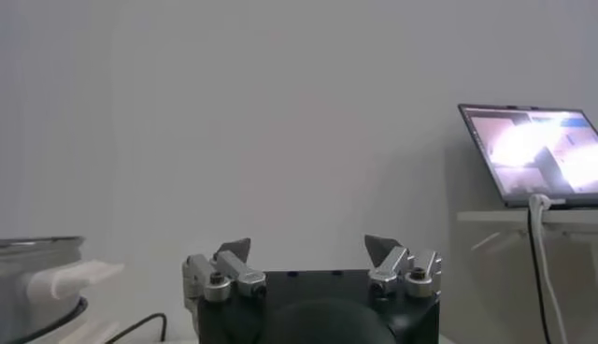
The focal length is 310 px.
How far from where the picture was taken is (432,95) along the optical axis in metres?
0.733

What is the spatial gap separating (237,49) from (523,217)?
0.626 metres

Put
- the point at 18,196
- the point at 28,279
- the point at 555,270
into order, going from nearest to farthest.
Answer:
the point at 28,279
the point at 555,270
the point at 18,196

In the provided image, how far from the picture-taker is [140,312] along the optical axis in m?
0.595

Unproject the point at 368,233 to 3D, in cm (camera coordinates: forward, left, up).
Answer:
(67.8, -14.8, -12.2)

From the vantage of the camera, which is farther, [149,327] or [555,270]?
[149,327]

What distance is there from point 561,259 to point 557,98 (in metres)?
0.520

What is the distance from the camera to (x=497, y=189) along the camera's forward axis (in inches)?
22.91

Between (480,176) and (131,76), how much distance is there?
2.678ft

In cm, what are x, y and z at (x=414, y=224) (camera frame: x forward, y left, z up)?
(69.7, -25.7, -10.7)

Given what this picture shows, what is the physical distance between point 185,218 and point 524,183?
67.8cm

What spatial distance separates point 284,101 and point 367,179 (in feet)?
0.828

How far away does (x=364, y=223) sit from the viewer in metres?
0.679

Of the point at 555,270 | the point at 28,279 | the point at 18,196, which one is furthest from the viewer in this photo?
the point at 18,196

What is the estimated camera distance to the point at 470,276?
0.675 metres

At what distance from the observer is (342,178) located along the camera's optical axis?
67.9 centimetres

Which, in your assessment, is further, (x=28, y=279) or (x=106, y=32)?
(x=106, y=32)

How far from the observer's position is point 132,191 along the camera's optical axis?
0.613 m

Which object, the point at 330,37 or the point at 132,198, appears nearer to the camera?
the point at 132,198

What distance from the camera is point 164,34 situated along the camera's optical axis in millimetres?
648

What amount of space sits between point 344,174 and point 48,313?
0.536 metres

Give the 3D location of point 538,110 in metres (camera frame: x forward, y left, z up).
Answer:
(0.724, -0.564, 0.158)

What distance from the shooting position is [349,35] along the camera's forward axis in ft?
2.336
